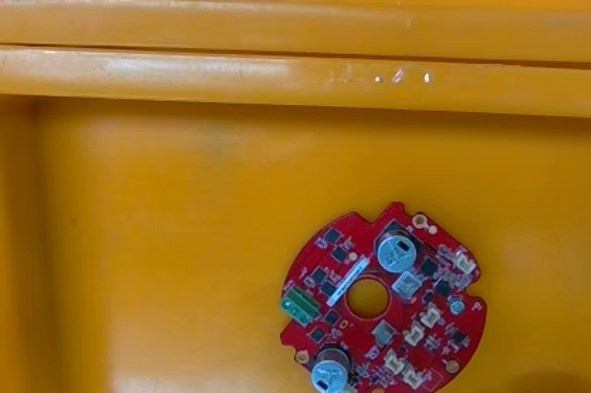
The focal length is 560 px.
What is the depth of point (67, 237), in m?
0.252
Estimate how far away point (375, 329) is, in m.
0.254
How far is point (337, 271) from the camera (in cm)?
25.2
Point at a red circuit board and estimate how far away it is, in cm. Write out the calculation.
Pixel: (441, 273)
Endpoints: (305, 245), (462, 367)
Apparent size = √((462 − 305)² + (367 − 245)²) = 199 px
Real size ≈ 9.1 cm
Depth = focal length × real size ÷ apparent size = 560 × 9.1 ÷ 199 = 25.6 cm
